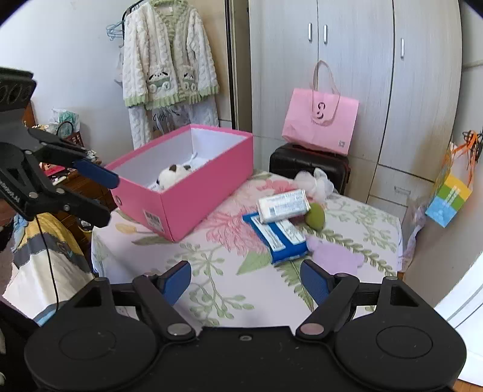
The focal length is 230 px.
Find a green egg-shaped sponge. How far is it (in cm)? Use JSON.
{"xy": [314, 218], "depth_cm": 39.1}
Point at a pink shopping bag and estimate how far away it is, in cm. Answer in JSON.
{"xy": [319, 120], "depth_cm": 88.5}
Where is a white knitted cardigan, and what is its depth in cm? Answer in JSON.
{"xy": [168, 67], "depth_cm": 93.4}
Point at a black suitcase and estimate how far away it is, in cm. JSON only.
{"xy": [290, 158], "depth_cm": 96.9}
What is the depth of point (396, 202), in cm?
100.6
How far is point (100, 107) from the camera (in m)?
1.247
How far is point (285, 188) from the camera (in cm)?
51.8
